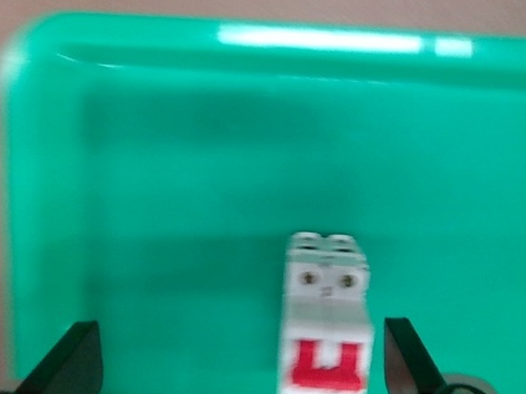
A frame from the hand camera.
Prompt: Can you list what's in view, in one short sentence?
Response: There is a white circuit breaker with a red switch in a green tray, with dark gripper fingers at the bottom edge.

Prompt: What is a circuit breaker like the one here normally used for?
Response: It cuts off the electricity when there is an overload or a fault.

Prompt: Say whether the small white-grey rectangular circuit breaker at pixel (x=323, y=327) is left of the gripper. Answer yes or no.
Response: No.

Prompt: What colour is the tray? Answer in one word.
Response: Green

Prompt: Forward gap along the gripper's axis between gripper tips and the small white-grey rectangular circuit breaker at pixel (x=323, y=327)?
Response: Ignoring sideways offset, the small white-grey rectangular circuit breaker at pixel (x=323, y=327) is ahead of the fingertips along the tool axis by 1.4 inches.

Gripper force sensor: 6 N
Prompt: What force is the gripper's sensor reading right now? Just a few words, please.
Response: It reads 6 N.

